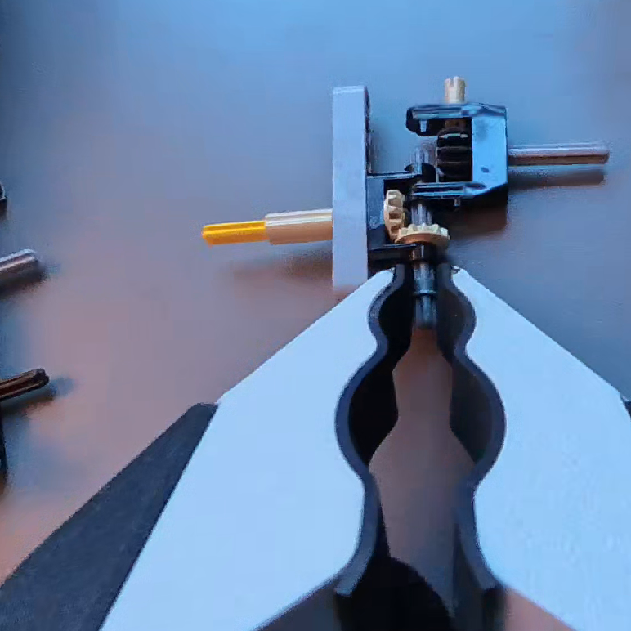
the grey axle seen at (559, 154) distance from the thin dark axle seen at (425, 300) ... 5.1 centimetres
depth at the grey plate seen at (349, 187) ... 15.3 centimetres
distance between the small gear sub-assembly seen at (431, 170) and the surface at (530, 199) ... 2.4 centimetres
